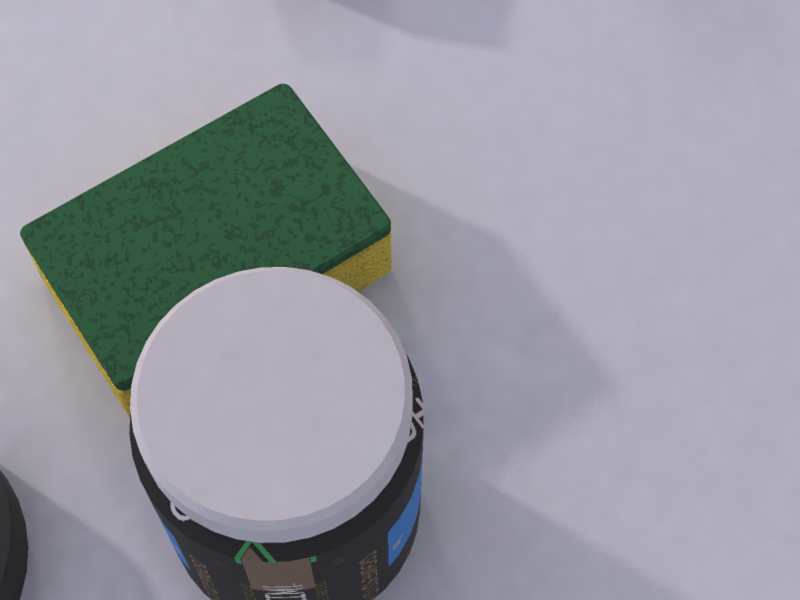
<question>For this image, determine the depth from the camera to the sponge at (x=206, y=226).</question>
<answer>about 484mm</answer>
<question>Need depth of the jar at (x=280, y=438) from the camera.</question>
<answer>about 381mm</answer>
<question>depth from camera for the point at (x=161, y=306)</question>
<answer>about 472mm</answer>
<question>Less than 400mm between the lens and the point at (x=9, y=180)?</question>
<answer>no</answer>
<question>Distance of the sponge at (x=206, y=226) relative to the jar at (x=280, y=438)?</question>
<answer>about 123mm</answer>
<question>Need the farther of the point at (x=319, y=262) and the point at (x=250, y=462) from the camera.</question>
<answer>the point at (x=319, y=262)</answer>
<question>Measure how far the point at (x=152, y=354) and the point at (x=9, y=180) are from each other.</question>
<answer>about 168mm</answer>
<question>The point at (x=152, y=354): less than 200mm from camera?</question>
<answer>no</answer>
